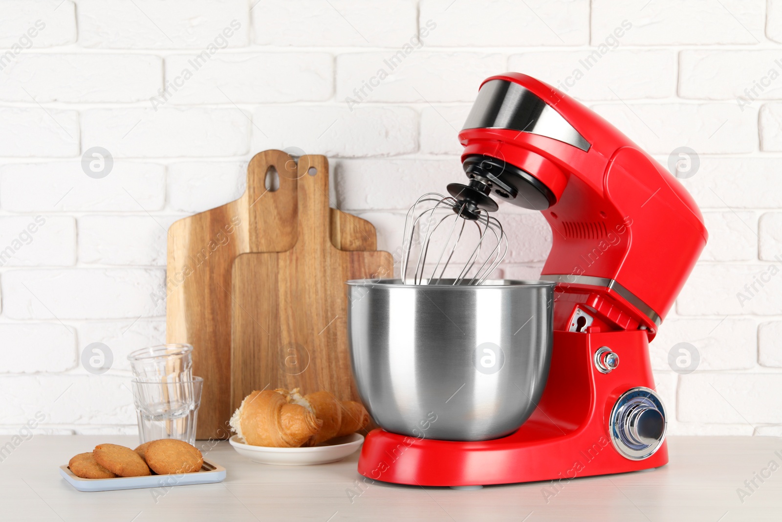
**Question:** Tell me how long the white serving tray is, end to end. Report lengths in centimetres. Roughly is fine.
**Answer:** 17 cm.

**Question:** Tell me the width of the croissant near 273,421 in the real world. Report lengths in centimetres. Roughly is fine.
**Answer:** 6 cm.

**Question:** teleop here, will the chrome speed dial fit between the pads at 14 cm open?
**Answer:** Yes.

**Question:** Hey, how wide's the stainless steel mixing bowl, in centimetres? Roughly is fine.
**Answer:** 21 cm.

